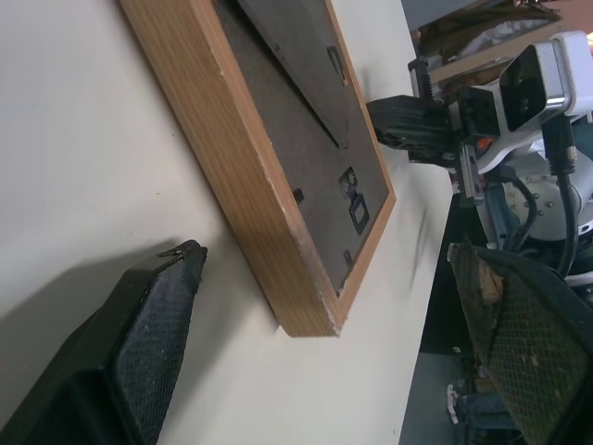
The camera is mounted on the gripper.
> How much distance separates the camera from the spot at pixel (318,31) (cm)? A rough figure will do. Format: JSON
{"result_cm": 16}
> I'd like the distance from the camera to the spot at pixel (111,209). Give it in cm. A rough figure will do. Format: JSON
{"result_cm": 9}
> The spot at pixel (270,134): more than 20 cm from the lens or not? Format: JSON
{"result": false}
> Can you tell how far the spot at pixel (425,282) is from the camera (cm)? A rough figure will do. Format: JSON
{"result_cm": 33}
> Checking: how far is the spot at pixel (66,278) from my camera right now (cm)? A rough figure will do. Format: JSON
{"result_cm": 8}
> The spot at pixel (388,284) to the spot at pixel (66,278), how far (cm)? A rough figure will do. Format: JSON
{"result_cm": 20}
